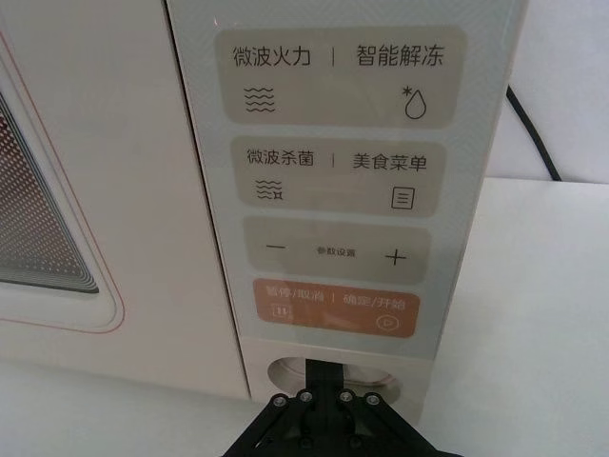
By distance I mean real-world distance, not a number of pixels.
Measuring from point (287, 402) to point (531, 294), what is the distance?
0.204m

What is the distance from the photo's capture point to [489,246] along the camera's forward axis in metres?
0.304

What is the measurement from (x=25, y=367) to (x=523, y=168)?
0.446 meters

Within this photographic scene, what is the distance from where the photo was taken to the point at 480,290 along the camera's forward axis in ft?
0.867

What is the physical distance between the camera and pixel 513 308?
0.249 metres

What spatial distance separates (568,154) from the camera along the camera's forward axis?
0.360 meters

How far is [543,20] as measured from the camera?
301 millimetres

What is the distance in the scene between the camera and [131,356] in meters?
0.164

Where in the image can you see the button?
(286, 367)

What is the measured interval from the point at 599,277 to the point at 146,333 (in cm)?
30.2

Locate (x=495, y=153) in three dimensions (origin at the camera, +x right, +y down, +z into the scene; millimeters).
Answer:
(194, -78, 378)

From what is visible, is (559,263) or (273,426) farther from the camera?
(559,263)

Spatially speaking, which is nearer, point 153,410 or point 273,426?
point 273,426

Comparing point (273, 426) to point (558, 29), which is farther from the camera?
point (558, 29)

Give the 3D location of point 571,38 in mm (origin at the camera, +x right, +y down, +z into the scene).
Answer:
(219, -157, 303)

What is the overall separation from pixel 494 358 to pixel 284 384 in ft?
0.444

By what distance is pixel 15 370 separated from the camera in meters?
0.223

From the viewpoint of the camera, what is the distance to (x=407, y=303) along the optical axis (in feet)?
0.403
